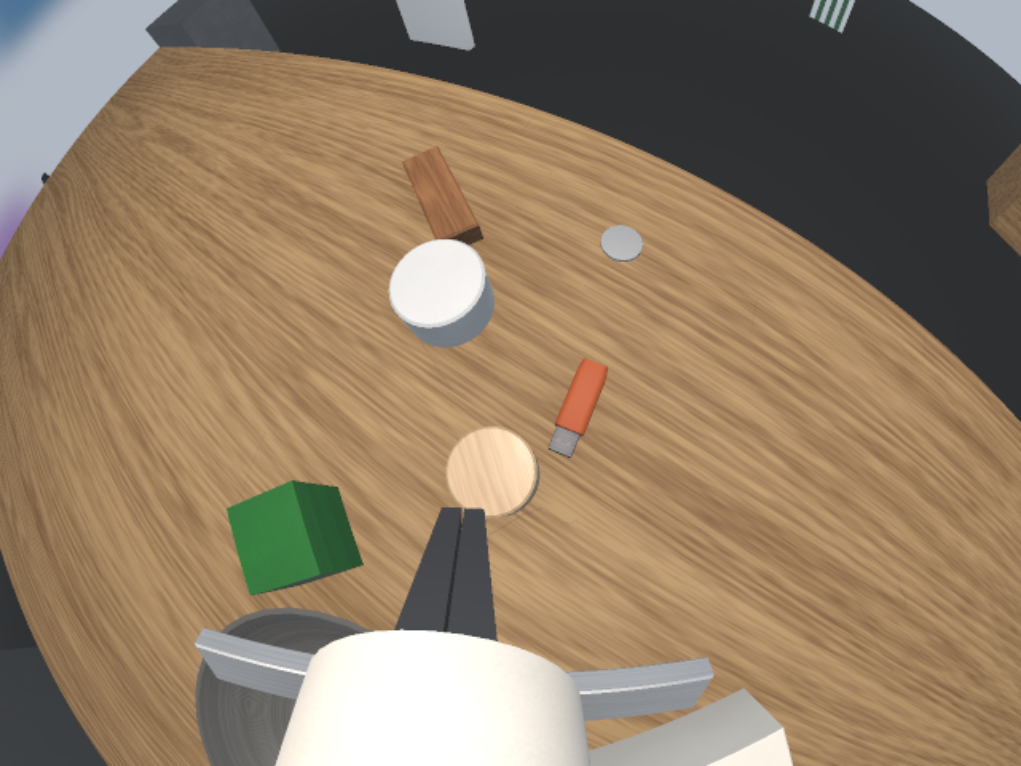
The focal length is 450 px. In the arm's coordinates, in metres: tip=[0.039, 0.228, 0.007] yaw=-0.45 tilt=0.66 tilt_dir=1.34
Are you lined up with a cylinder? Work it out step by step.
Cylinder: pixel (492, 471)
Where the gripper would land, going straight down: (492, 512)
Error right in the picture ≈ -0.001 m
Error up in the picture ≈ 0.018 m
Picture right, in the arm's axes = (cos(yaw), sin(yaw)) = (cos(-0.45), sin(-0.45)) = (0.900, -0.435)
Picture up, in the arm's axes = (-sin(yaw), cos(yaw)) = (0.435, 0.900)
Move = error right × picture right + error up × picture up = -0.001 × (0.900, -0.435) + 0.018 × (0.435, 0.900) = (0.007, 0.017) m
Goal = tip + move = (0.039, 0.228) + (0.007, 0.017) = (0.046, 0.245) m
Distance to move = √(0.007² + 0.017²) = 0.018 m
Lined up (within 0.02 m)? 0.018 < 0.02, so yes
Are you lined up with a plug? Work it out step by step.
Plug: pixel (578, 407)
Where the gripper would land, going straight down: (492, 512)
Error right in the picture ≈ 0.038 m
Error up in the picture ≈ 0.050 m
Picture right, in the arm's axes = (cos(yaw), sin(yaw)) = (cos(-0.45), sin(-0.45)) = (0.900, -0.435)
Picture up, in the arm's axes = (-sin(yaw), cos(yaw)) = (0.435, 0.900)
Move = error right × picture right + error up × picture up = 0.038 × (0.900, -0.435) + 0.050 × (0.435, 0.900) = (0.056, 0.028) m
Goal = tip + move = (0.039, 0.228) + (0.056, 0.028) = (0.095, 0.256) m
Distance to move = √(0.056² + 0.028²) = 0.063 m
Lined up (within 0.02 m)? 0.063 ≥ 0.02, so no
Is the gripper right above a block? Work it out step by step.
Block: pixel (292, 536)
Where the gripper would land, going straight down: (492, 512)
Error right in the picture ≈ -0.087 m
Error up in the picture ≈ -0.018 m
Picture right, in the arm's axes = (cos(yaw), sin(yaw)) = (cos(-0.45), sin(-0.45)) = (0.900, -0.435)
Picture up, in the arm's axes = (-sin(yaw), cos(yaw)) = (0.435, 0.900)
Move = error right × picture right + error up × picture up = -0.087 × (0.900, -0.435) + (-0.018) × (0.435, 0.900) = (-0.086, 0.022) m
Goal = tip + move = (0.039, 0.228) + (-0.086, 0.022) = (-0.047, 0.250) m
Distance to move = √((-0.086)² + 0.022²) = 0.089 m
Lined up (within 0.02 m)? 0.089 ≥ 0.02, so no
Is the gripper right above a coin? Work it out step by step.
Coin: pixel (621, 243)
Where the gripper would land, going straight down: (492, 512)
Error right in the picture ≈ 0.066 m
Error up in the picture ≈ 0.146 m
Picture right, in the arm's axes = (cos(yaw), sin(yaw)) = (cos(-0.45), sin(-0.45)) = (0.900, -0.435)
Picture up, in the arm's axes = (-sin(yaw), cos(yaw)) = (0.435, 0.900)
Move = error right × picture right + error up × picture up = 0.066 × (0.900, -0.435) + 0.146 × (0.435, 0.900) = (0.123, 0.103) m
Goal = tip + move = (0.039, 0.228) + (0.123, 0.103) = (0.162, 0.331) m
Distance to move = √(0.123² + 0.103²) = 0.160 m
Lined up (within 0.02 m)? 0.160 ≥ 0.02, so no
